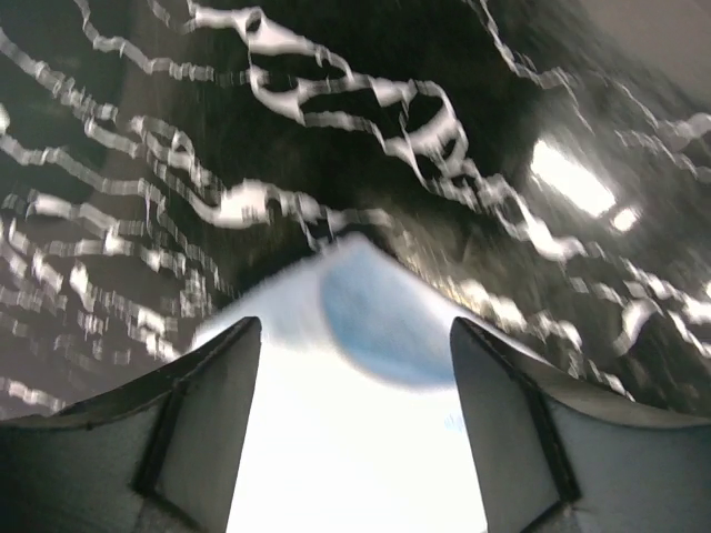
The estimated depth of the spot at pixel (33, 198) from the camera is 19.3 cm.
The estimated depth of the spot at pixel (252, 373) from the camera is 14.0 cm.
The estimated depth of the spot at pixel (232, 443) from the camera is 11.8 cm.
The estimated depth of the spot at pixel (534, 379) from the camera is 9.0 cm.
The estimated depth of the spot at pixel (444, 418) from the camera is 20.7 cm.
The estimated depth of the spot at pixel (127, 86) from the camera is 16.0 cm.
